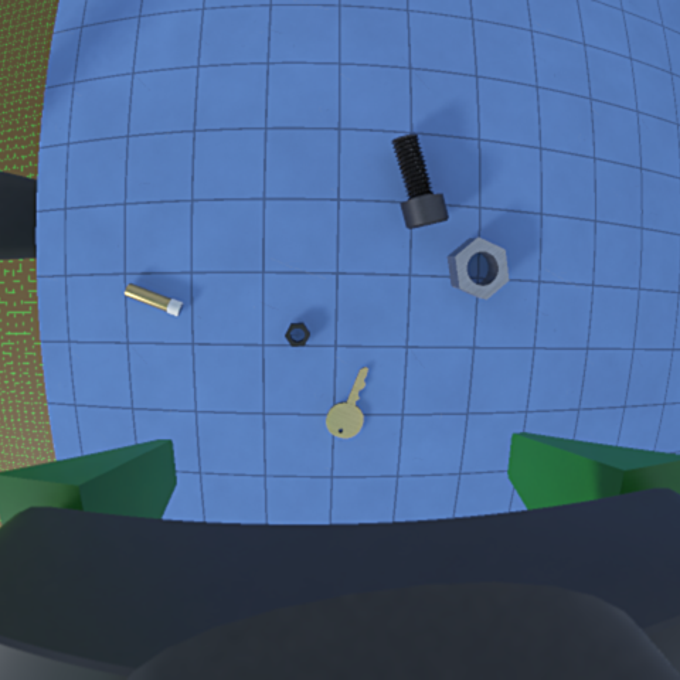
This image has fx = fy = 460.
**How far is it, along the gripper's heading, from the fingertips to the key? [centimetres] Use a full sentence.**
The fingertips would draw level with the key after a forward move of 20.5cm.

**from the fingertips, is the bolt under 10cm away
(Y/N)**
N.

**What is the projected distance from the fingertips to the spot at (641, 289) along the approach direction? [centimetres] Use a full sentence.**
The along-axis distance from the fingertips to the spot at (641, 289) works out to 20.7cm.

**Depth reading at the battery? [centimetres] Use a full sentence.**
The image puts the battery at a depth of 32.0cm.

